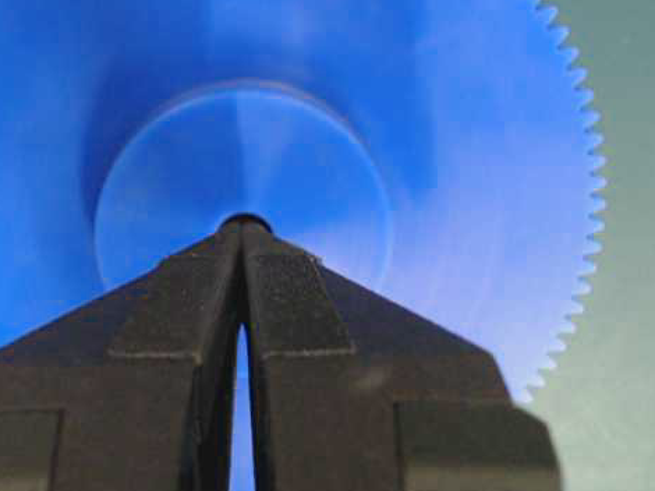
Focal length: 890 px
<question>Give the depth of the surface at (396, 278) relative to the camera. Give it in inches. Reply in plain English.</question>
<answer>In this image, the depth of the surface at (396, 278) is roughly 8.0 inches.</answer>
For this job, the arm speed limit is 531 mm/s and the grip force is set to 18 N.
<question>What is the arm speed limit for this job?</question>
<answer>531 mm/s</answer>
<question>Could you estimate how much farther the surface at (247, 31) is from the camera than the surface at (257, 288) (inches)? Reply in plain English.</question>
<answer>From the camera, the surface at (247, 31) is more distant than the surface at (257, 288) by 2.3 inches.</answer>
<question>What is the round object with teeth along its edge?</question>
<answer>It is a gear.</answer>
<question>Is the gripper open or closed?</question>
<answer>Closed, or nearly so</answer>
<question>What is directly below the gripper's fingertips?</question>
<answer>A blue toothed wheel is directly below the fingertips.</answer>
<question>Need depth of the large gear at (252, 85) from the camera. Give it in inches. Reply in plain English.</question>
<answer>In this image, the depth of the large gear at (252, 85) is roughly 7.2 inches.</answer>
